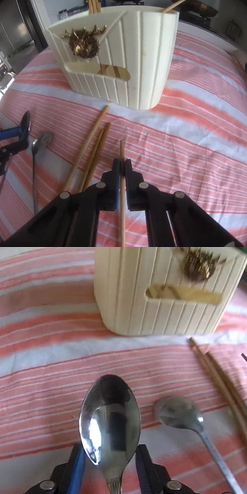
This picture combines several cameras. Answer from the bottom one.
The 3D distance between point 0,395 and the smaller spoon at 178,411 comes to 15.4 centimetres.
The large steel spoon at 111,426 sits 10.5 centimetres from the camera.
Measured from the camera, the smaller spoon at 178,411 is 14.1 centimetres away.
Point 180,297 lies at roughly 17.9 centimetres from the camera.
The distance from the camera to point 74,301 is 24.5 centimetres.
